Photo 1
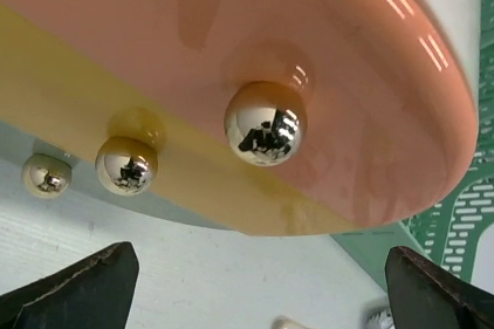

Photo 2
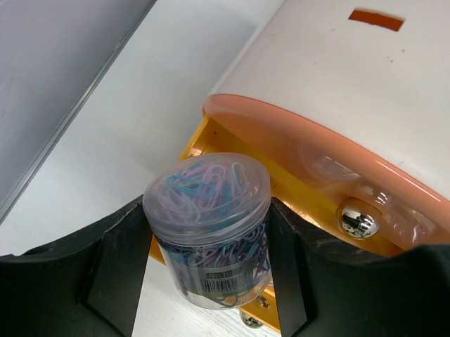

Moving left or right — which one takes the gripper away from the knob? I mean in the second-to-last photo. Right
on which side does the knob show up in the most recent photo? Right
